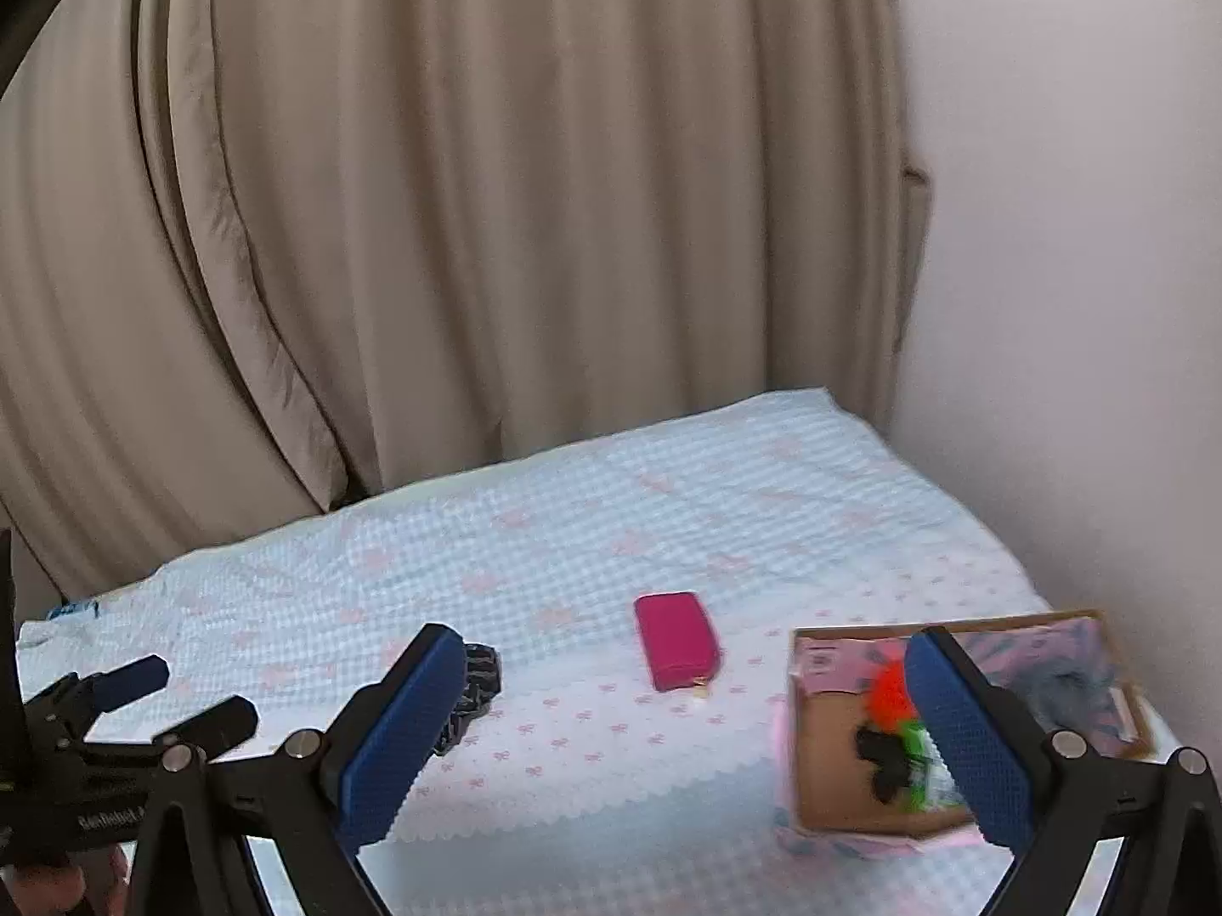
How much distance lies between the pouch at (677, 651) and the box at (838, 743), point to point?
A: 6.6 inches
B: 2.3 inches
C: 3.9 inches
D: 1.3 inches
A
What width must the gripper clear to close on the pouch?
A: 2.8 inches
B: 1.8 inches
A
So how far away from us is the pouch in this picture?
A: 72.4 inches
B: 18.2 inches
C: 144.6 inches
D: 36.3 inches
B
